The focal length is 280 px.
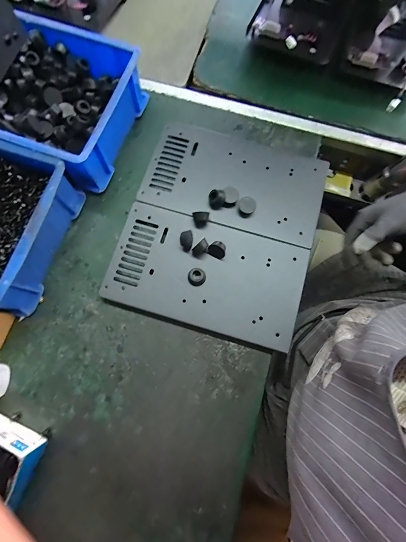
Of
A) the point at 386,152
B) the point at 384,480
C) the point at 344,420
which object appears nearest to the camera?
the point at 384,480

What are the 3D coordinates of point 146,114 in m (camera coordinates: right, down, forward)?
(-0.095, -0.262, 0.462)

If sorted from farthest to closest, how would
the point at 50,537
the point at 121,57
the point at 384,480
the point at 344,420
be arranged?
the point at 121,57, the point at 50,537, the point at 344,420, the point at 384,480

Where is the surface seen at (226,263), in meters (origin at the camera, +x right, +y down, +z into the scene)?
(0.033, -0.010, 0.392)

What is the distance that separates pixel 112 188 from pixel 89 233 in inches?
3.16

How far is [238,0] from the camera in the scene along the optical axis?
0.497 meters

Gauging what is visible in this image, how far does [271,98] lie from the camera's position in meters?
0.492

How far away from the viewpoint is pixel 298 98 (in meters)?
0.486

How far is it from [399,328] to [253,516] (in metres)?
0.544

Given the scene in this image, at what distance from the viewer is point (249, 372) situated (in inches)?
14.55

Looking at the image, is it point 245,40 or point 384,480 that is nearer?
point 384,480

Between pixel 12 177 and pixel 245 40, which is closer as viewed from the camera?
pixel 12 177

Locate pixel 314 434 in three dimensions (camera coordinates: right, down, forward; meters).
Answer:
(0.105, 0.154, 0.261)

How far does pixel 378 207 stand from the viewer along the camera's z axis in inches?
15.64

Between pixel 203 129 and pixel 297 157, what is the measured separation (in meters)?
0.155

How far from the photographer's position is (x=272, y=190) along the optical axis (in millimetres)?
417

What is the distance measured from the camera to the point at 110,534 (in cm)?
32.8

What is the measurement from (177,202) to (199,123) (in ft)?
0.466

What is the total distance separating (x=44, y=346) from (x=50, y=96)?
1.192ft

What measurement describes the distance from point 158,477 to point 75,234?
1.130 feet

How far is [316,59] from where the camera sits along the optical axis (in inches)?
18.49

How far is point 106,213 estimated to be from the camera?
16.67 inches

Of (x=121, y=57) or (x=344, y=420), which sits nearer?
(x=344, y=420)
